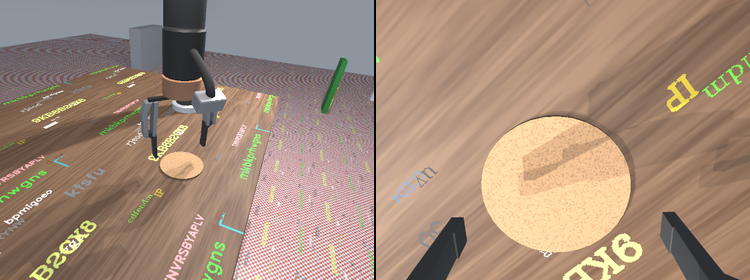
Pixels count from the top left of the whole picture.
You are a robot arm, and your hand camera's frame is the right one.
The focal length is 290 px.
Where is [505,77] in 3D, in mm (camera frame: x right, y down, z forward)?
(-32, -35, 167)

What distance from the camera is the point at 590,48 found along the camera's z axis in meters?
0.163

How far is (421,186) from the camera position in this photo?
18.6 cm

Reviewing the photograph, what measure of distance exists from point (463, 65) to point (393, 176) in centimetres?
8.5

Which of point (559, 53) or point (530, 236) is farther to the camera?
point (530, 236)

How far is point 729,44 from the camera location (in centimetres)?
16.3

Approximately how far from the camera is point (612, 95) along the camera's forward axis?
0.559 feet

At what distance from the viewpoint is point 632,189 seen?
18.7 cm

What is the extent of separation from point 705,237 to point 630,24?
0.147 metres

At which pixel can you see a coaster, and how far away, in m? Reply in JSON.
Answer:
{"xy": [556, 183], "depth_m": 0.181}

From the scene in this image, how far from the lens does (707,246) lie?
19.9cm

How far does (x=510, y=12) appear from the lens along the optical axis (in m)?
0.158

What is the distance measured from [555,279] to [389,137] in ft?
0.476

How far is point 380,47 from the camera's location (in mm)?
163

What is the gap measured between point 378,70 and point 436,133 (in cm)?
4.6

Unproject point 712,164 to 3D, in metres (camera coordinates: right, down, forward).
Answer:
(0.093, 0.015, 0.182)
